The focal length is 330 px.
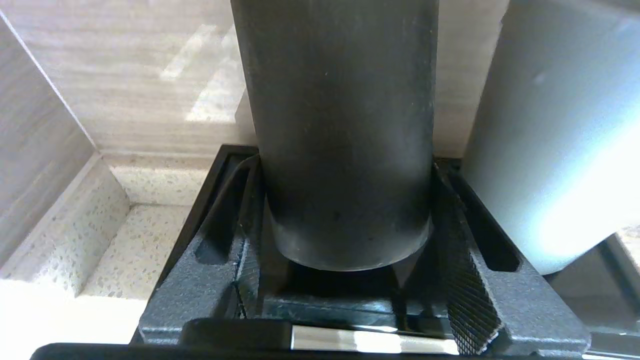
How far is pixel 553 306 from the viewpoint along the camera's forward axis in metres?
0.083

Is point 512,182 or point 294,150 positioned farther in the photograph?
point 512,182

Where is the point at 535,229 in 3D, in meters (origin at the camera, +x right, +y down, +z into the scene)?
(0.089, 0.018, 0.134)

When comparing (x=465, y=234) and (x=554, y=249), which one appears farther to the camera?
(x=554, y=249)

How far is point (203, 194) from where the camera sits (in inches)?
7.51

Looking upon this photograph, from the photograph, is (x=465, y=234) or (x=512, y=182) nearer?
(x=465, y=234)

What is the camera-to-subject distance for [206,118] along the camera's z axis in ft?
0.743

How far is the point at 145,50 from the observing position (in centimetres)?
19.7

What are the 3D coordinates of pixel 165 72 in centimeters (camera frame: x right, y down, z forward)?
(-9.8, -7.2, 20.6)

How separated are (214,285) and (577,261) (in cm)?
16.7

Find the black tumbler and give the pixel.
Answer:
(339, 125)

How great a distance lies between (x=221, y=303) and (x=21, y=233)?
192 mm

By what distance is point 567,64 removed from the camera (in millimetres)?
91

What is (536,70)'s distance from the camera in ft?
0.327

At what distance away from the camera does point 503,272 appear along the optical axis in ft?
0.302

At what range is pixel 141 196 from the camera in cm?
26.9

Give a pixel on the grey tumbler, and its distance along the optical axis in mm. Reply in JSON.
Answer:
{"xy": [560, 130], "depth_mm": 103}

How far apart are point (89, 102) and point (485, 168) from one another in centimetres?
24.8

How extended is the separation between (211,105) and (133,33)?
59 mm
